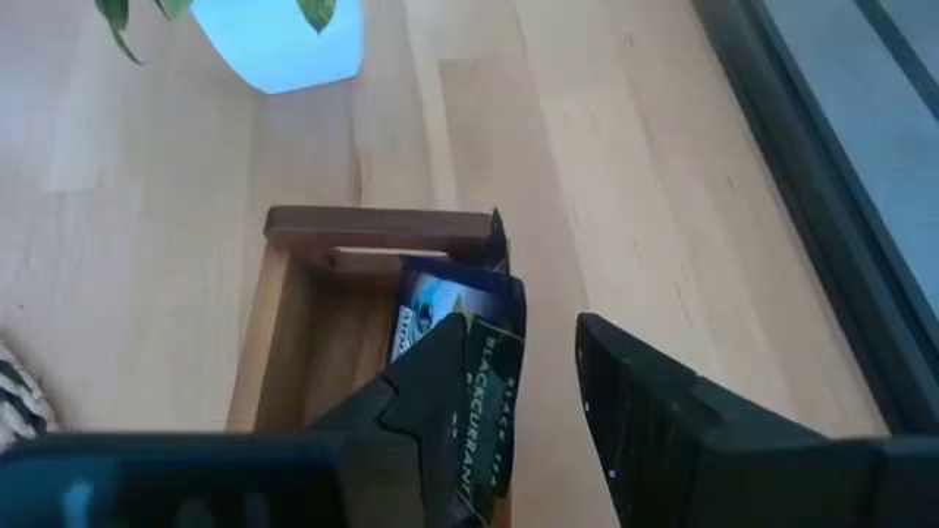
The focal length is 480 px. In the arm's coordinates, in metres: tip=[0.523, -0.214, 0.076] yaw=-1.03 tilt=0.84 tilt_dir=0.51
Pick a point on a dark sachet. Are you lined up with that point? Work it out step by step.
Dark sachet: at (477, 352)
Spot straight below the gripper: (512, 347)
Error right in the picture ~ -0.008 m
Error up in the picture ~ -0.001 m
Picture right, in the arm's axes = (cos(yaw), sin(yaw)) = (cos(-1.03), sin(-1.03)) = (0.515, -0.857)
Picture up, in the arm's axes = (-sin(yaw), cos(yaw)) = (0.857, 0.515)
Move = error right * picture right + error up * picture up = -0.008 * (0.515, -0.857) + (-0.001) * (0.857, 0.515) = (-0.005, 0.006) m
Target = tip + move = (0.523, -0.214) + (-0.005, 0.006) = (0.518, -0.208) m
Distance to move = sqrt((-0.005)**2 + 0.006**2) = 0.008 m
Lined up (within 0.02 m)? 0.008 < 0.02, so yes
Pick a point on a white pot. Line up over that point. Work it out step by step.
White pot: at (279, 43)
Spot straight below the gripper: (512, 347)
Error right in the picture ~ -0.092 m
Error up in the picture ~ 0.145 m
Picture right, in the arm's axes = (cos(yaw), sin(yaw)) = (cos(-1.03), sin(-1.03)) = (0.515, -0.857)
Picture up, in the arm's axes = (-sin(yaw), cos(yaw)) = (0.857, 0.515)
Move = error right * picture right + error up * picture up = -0.092 * (0.515, -0.857) + 0.145 * (0.857, 0.515) = (0.077, 0.154) m
Target = tip + move = (0.523, -0.214) + (0.077, 0.154) = (0.600, -0.060) m
Distance to move = sqrt(0.077**2 + 0.154**2) = 0.172 m
Lined up already (within 0.02 m)? 0.172 >= 0.02, so no
